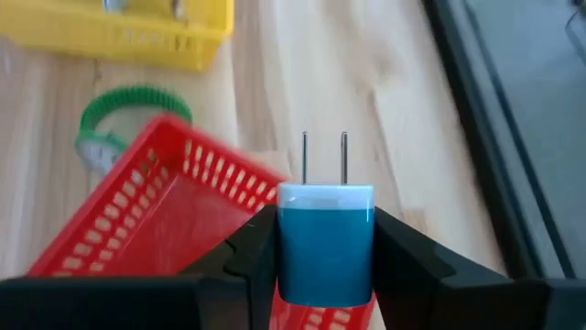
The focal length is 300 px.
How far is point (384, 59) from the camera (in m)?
0.300
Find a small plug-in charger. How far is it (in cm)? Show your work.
Location: (326, 212)
Edges: (278, 219), (373, 219)
Span in the image = 373 - 278 = 95 px
Physical span: about 2.7 cm
Depth = focal length * physical span / span in the image = 300 * 2.7 / 95 = 8.5 cm
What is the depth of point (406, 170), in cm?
26.5
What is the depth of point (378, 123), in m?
0.272
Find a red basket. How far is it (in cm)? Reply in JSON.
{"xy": [179, 180], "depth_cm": 19.8}
